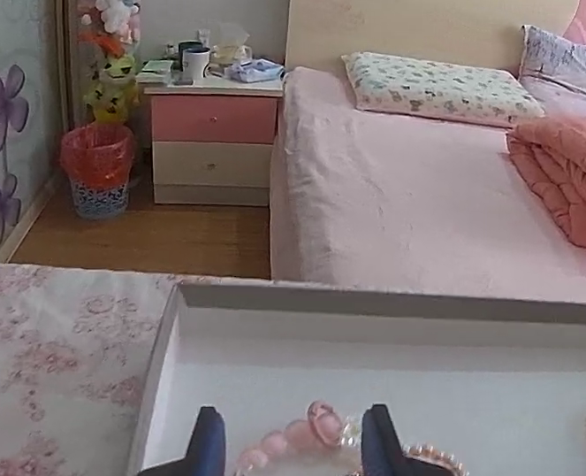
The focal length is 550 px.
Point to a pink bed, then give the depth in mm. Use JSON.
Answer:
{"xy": [429, 210], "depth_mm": 1128}

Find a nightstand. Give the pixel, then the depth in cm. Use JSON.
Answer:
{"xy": [213, 139], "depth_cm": 183.5}

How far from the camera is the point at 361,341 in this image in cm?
28.7

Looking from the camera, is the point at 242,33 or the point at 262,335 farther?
the point at 242,33

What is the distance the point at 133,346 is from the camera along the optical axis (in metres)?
0.279

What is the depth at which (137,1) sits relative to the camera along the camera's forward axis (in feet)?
5.904

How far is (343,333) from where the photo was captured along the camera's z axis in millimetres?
285

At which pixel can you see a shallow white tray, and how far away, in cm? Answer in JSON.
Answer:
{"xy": [421, 307], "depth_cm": 28.7}

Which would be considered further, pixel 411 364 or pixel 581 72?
pixel 581 72

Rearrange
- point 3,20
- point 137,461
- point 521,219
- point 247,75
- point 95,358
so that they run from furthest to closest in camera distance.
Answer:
point 247,75, point 3,20, point 521,219, point 95,358, point 137,461

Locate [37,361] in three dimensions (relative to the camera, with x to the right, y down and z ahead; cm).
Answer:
(-13.6, 6.3, 26.0)

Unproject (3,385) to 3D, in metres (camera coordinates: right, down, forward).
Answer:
(-0.149, 0.072, 0.243)

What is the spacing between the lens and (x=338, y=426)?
227 mm

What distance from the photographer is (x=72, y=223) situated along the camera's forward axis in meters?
1.806

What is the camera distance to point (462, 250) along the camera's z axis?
1000 mm

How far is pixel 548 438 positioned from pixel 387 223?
2.739 feet

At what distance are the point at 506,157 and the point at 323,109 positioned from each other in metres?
0.563

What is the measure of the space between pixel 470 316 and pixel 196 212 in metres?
1.694

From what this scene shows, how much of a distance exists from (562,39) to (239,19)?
49.65 inches

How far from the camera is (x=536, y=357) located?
0.289m
